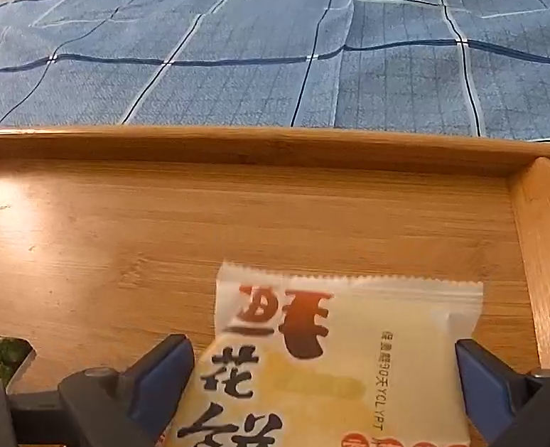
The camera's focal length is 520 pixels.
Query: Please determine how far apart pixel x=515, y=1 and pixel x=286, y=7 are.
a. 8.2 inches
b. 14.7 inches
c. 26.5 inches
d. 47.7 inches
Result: a
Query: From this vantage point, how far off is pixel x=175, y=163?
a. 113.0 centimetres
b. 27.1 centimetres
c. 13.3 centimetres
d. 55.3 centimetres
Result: b
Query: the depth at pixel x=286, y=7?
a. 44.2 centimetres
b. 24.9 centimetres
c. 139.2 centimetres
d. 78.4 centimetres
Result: a
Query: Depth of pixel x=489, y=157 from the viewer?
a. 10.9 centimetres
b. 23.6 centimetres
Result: b
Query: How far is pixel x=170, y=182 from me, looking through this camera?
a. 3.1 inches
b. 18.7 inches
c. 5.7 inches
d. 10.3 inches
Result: d
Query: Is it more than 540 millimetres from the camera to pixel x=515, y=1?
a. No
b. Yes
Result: a
